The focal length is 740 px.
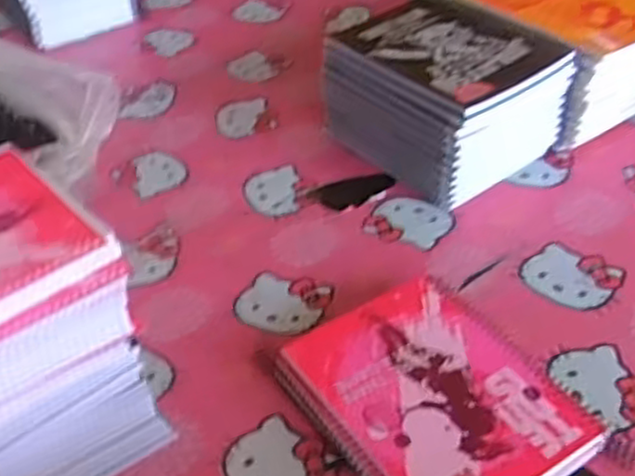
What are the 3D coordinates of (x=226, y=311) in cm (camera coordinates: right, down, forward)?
(-8.2, 6.6, 66.5)

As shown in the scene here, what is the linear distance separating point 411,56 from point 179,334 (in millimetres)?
364

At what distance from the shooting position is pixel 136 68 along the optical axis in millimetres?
1037

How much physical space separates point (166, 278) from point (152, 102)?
1.074ft

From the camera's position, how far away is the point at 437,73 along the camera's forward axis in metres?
0.735

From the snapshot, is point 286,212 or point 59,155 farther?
point 286,212

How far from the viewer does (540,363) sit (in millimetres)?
599

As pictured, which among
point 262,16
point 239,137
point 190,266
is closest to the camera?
point 190,266

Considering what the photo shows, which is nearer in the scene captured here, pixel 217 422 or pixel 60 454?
pixel 60 454

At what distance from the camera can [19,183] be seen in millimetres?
494

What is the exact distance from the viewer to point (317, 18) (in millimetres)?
1124

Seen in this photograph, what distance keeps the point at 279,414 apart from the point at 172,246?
23.6cm

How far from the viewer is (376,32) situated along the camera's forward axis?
2.661 ft

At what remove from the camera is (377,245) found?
72.5 centimetres

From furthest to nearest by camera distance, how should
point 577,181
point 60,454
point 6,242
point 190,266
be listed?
point 577,181 > point 190,266 > point 60,454 > point 6,242

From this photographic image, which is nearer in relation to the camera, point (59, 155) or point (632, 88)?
point (59, 155)

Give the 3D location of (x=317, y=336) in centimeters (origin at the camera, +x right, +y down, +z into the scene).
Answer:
(-0.1, 8.2, 61.4)

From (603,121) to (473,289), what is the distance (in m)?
0.262

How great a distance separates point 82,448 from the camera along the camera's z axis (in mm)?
518

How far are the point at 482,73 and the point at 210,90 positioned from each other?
378 millimetres

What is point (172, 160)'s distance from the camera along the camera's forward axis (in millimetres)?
857

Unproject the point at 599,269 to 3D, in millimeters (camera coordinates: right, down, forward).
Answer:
(253, 29, 686)

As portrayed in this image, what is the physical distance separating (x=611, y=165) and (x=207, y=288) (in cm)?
44.2
